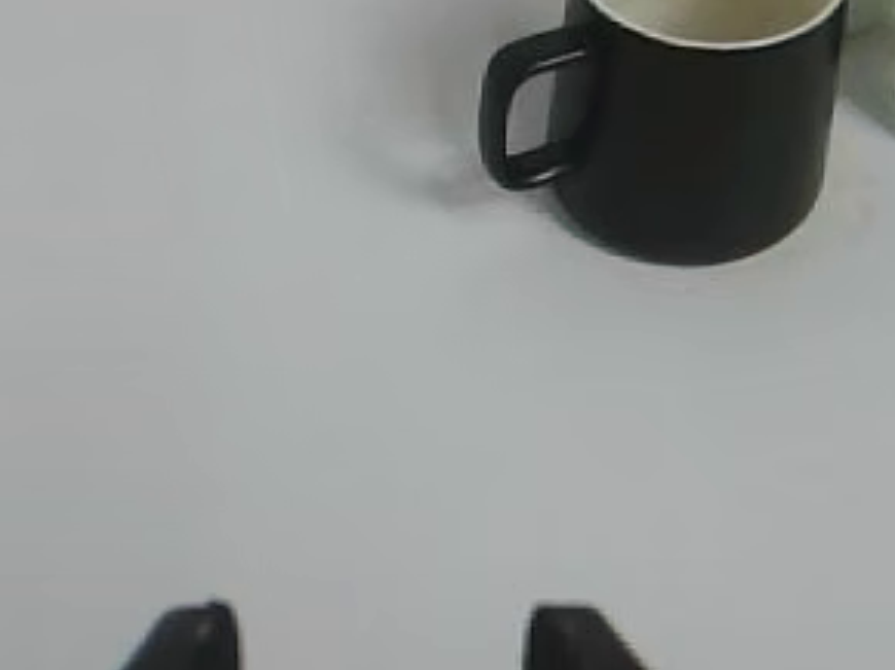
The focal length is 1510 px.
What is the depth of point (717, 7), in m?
0.501
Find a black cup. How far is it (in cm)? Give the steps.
Location: (708, 81)
Opposite edges: (502, 49), (835, 98)
Size in pixels = √((835 − 502)² + (98 − 49)²) = 337 px
Actual size ≈ 10.1 cm
Depth = focal length × actual size / size in pixels = 1510 × 10.1 / 337 = 45.3 cm
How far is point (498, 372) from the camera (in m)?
0.464
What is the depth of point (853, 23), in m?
0.561
